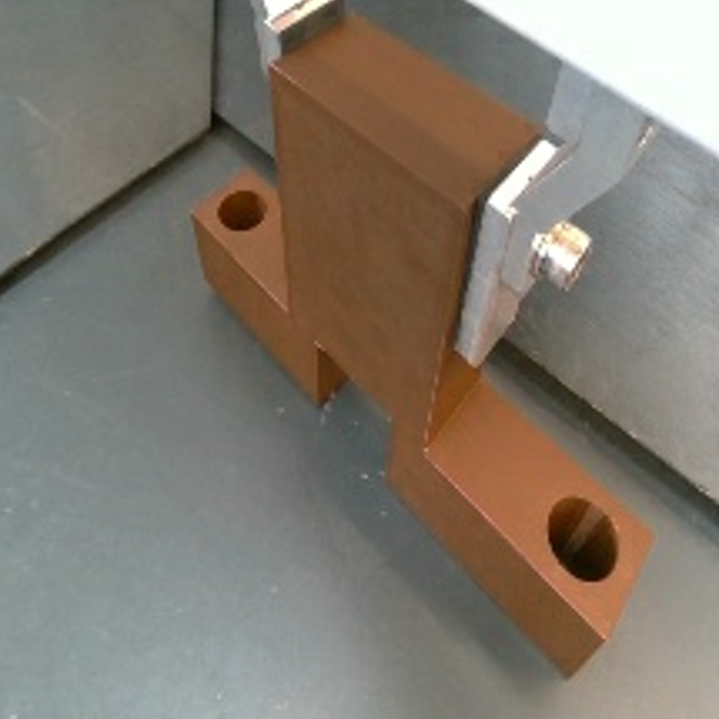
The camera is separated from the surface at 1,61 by 225 millimeters.
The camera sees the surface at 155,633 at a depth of 163 millimeters.
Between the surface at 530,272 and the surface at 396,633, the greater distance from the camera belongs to the surface at 396,633.
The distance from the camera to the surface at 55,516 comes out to 180 millimeters.
